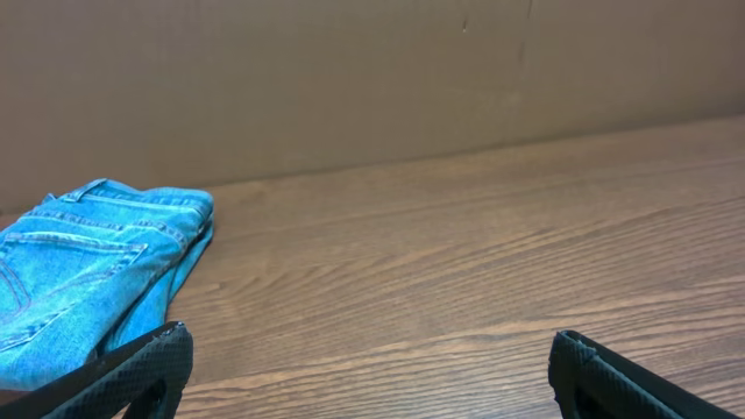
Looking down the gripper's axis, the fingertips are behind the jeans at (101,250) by 9.1 in.
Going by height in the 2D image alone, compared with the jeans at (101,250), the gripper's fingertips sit lower.
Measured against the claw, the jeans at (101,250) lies left.
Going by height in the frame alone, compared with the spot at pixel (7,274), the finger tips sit lower.
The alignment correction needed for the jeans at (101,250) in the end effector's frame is 10.1 in left and 4.7 in down.
